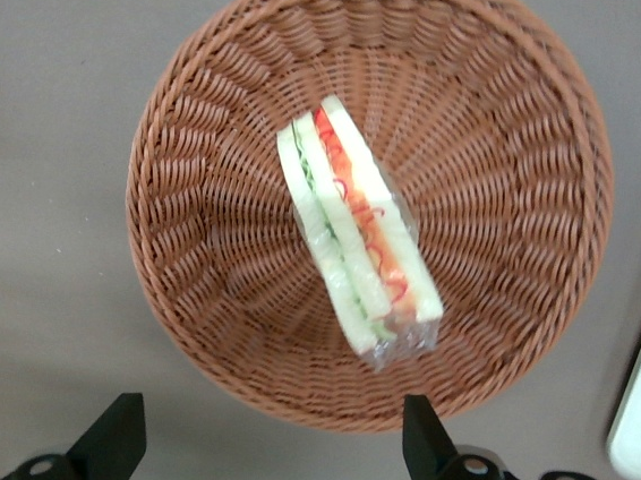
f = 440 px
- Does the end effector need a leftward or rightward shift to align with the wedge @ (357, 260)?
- right
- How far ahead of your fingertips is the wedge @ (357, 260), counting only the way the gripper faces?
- Looks like 6.0 cm.
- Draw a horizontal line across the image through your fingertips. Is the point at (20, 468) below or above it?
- In the image, the point at (20, 468) is below the fingertips.
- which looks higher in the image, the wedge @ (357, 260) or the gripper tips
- The wedge @ (357, 260) is higher in the image.
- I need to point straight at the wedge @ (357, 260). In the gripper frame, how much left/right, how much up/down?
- Go 3.6 cm right and 4.3 cm up.
